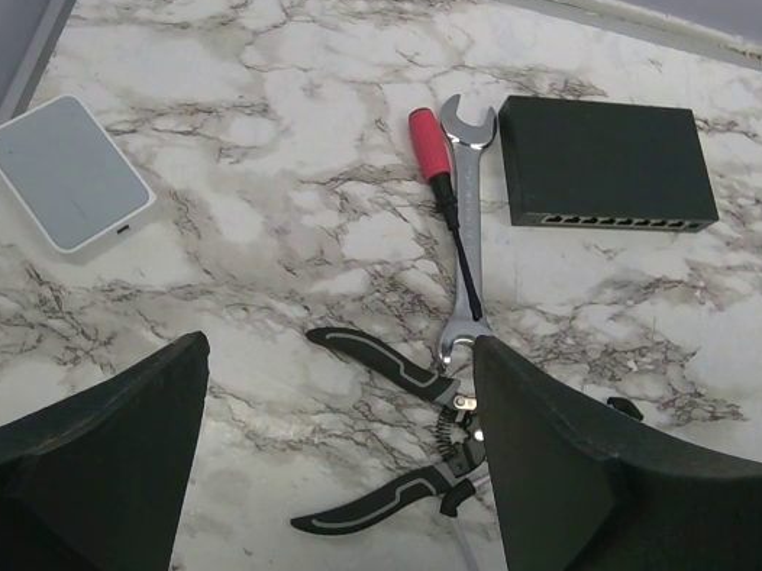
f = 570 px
> Please say whether the black box at [587, 164] appears left or right of the wrench at [468, 138] in the photo.
right
> From the camera's view, does the red-handled screwdriver at [429, 145] sit left or right of the gripper?
right
> Would the fingertips end up beyond the red-handled screwdriver at [429, 145] if the gripper moved forward exactly 16 inches?
yes
